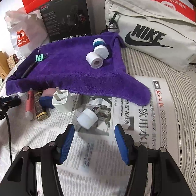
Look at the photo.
- From this photo, how wide is the small white jar at (87, 118)?
- 0.026 meters
- Along the viewing direction, how far away is the white charger at (62, 102)?
- 0.132 meters
- Let me check the distance from the white charger at (62, 102) to the small white jar at (87, 118).
- 0.045 meters
